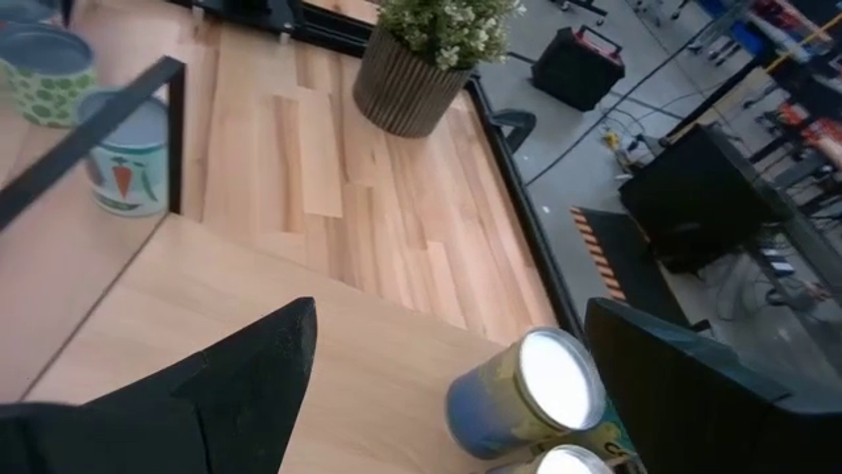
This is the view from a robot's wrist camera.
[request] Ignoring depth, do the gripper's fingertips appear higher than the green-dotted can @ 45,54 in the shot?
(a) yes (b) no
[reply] b
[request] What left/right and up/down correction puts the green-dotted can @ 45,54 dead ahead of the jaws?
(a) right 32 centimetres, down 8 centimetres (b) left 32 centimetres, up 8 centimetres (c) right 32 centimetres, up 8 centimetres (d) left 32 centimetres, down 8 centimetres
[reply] b
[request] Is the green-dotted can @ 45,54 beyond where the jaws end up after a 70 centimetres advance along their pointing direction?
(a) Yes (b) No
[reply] b
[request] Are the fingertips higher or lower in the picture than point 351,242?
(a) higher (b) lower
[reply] b
